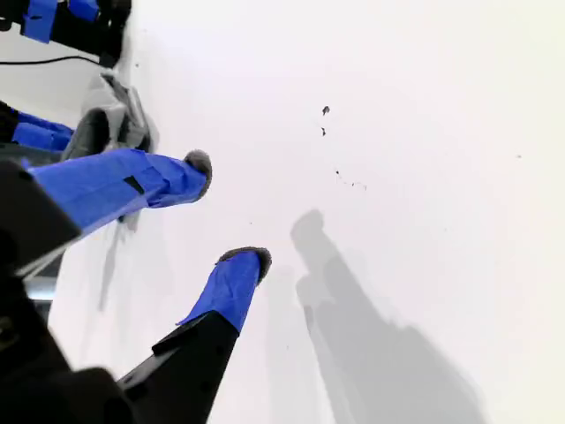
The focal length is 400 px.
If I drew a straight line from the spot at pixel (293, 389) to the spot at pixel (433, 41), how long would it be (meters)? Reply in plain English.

Roughly 0.13 m in a straight line.

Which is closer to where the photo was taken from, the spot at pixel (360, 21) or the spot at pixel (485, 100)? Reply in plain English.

The spot at pixel (485, 100), it seems.

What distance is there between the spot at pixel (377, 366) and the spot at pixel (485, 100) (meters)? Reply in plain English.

Around 0.08 m.

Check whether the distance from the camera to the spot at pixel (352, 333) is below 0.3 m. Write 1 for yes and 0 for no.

1

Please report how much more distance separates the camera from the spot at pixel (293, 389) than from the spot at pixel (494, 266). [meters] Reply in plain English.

Roughly 0.06 m.

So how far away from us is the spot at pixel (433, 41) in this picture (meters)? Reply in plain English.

The depth is 0.11 m.

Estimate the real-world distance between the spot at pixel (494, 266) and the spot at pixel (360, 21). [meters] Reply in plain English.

0.09 m

